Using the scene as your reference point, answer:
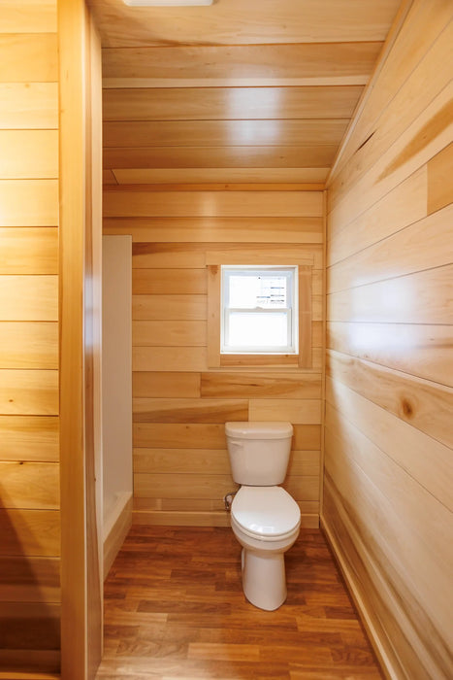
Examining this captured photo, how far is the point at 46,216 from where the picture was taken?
4.00 feet

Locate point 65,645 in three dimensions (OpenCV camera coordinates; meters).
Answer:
(-0.56, 1.06, 1.18)

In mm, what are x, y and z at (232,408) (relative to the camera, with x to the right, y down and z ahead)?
(38, 448, 2227)

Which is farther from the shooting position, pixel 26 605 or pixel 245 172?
pixel 245 172

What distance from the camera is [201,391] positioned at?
88.0 inches

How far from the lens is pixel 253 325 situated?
234cm

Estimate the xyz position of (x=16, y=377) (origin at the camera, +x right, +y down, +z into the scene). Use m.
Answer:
(-0.76, 0.14, 1.24)

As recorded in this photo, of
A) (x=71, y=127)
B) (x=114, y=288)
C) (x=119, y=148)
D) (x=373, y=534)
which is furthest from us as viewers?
(x=114, y=288)

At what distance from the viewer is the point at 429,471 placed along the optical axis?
1004 mm

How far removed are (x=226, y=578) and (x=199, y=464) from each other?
65 cm

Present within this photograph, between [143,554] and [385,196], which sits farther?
[143,554]

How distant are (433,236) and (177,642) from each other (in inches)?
71.6

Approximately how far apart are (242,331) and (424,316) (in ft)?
4.58

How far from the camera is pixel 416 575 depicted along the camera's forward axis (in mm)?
1066

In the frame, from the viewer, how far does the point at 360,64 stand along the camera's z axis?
137 centimetres

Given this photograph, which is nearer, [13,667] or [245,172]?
[13,667]

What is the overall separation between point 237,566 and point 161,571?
0.41 metres

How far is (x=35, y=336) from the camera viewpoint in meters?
1.23

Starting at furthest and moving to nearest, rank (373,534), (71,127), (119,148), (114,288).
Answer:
(114,288) → (119,148) → (373,534) → (71,127)

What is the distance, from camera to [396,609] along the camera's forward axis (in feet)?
3.96

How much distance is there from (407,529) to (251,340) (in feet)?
4.68

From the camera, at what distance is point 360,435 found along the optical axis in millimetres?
1581

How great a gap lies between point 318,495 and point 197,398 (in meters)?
1.02
